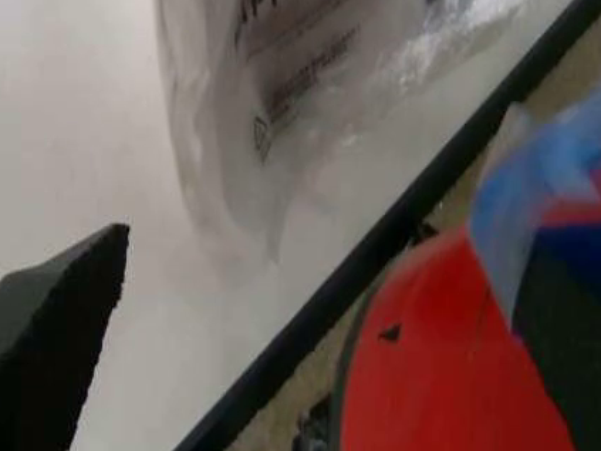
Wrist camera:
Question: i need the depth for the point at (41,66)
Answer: About 256mm.

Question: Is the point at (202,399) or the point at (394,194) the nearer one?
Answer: The point at (202,399) is closer.

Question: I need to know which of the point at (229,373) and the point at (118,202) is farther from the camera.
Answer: My answer is the point at (229,373).

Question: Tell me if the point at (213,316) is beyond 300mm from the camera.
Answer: Yes

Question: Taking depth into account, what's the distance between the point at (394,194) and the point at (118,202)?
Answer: About 322mm apart.

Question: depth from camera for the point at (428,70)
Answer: 398mm or so.

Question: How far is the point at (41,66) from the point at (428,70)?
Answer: 293mm

